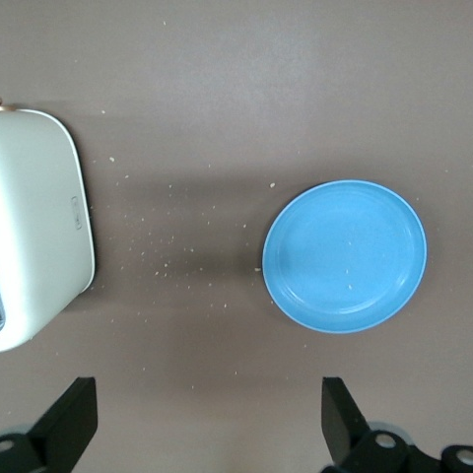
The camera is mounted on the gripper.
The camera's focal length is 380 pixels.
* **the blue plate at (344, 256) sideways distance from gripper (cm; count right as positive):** 15
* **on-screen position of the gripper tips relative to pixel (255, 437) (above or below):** above
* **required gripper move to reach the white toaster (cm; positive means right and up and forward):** [-19, 4, 17]
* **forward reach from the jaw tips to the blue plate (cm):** 32
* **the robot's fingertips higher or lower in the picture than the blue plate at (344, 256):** lower
